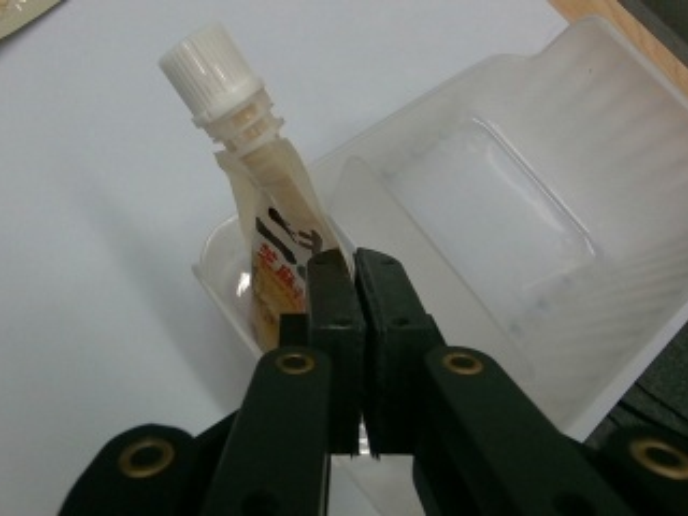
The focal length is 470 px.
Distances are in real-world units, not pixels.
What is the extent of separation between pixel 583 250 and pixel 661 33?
136.3cm

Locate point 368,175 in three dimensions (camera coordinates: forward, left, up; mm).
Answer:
(284, -14, 50)

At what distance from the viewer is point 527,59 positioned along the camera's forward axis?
0.887 feet

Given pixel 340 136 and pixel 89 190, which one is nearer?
pixel 89 190

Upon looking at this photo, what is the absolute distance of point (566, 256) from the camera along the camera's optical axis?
301 millimetres

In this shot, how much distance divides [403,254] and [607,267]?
0.13 m

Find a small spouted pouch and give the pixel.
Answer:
(278,216)

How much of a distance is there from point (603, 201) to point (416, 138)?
0.392 ft

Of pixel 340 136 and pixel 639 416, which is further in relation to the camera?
pixel 639 416

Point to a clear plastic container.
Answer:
(551, 151)

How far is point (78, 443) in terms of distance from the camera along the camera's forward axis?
0.21 metres

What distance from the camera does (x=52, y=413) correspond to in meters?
0.21

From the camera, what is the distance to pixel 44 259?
0.751 feet

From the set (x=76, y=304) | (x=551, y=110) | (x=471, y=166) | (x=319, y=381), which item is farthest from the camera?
(x=471, y=166)

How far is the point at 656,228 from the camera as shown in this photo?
27.6 cm

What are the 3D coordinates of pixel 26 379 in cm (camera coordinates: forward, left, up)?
(21.1, 15.2, -5.8)

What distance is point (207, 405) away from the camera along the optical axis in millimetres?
226

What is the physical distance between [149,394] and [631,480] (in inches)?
8.44

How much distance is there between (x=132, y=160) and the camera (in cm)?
25.6
